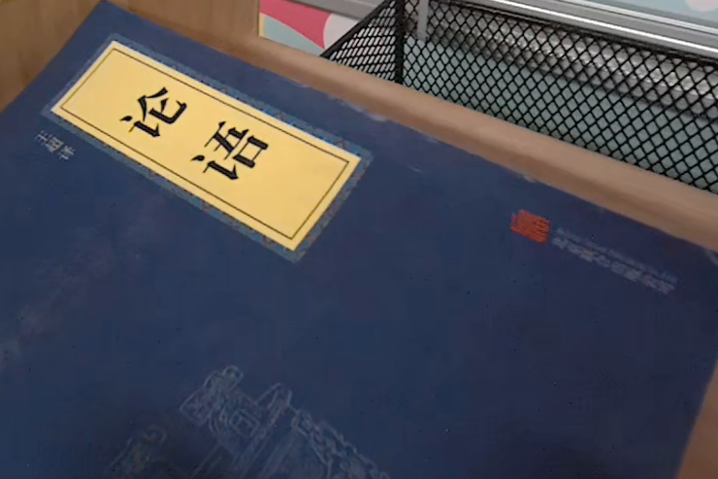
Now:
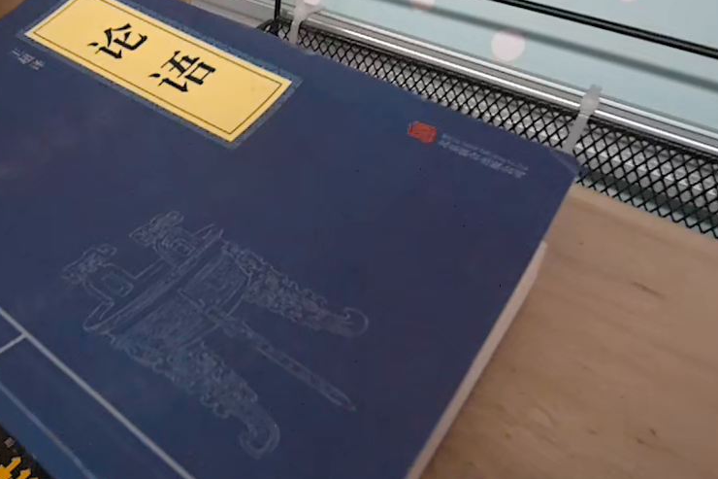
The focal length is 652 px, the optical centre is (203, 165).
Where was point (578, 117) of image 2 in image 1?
out of view
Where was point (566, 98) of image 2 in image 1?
out of view
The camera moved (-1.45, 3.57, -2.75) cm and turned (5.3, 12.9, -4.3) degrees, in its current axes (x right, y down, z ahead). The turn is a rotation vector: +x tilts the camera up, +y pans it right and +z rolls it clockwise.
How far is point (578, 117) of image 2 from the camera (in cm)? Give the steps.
Same point in image 1: out of view, so can't triangulate
Estimated depth ~ 32.8 cm
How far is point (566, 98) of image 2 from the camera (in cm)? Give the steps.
Same point in image 1: out of view, so can't triangulate
Estimated depth ~ 33.6 cm
